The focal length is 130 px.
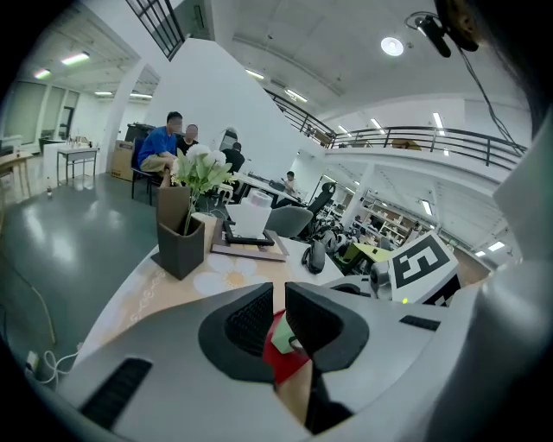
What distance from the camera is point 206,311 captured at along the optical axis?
61 mm

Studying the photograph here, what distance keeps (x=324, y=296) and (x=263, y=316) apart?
0.158 ft

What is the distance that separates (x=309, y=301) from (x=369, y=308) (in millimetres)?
37

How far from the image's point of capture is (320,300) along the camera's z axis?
0.07 meters

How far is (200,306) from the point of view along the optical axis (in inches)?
2.56

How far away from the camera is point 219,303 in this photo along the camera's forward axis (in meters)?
0.07

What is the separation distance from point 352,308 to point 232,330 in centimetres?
6.9

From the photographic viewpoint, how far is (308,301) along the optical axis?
0.247 ft

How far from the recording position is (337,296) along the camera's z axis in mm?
75

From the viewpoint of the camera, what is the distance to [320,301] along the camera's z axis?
71 mm

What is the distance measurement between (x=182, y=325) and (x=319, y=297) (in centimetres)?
8.0

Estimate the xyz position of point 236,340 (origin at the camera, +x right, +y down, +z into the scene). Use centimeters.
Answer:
(-2.2, 6.9, 6.0)

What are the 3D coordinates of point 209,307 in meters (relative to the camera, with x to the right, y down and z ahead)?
(-0.037, 0.050, 0.064)

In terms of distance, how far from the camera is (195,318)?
0.05m

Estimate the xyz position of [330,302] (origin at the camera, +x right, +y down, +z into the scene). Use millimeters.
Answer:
(35, 48, 69)

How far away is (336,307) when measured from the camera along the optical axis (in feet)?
0.21
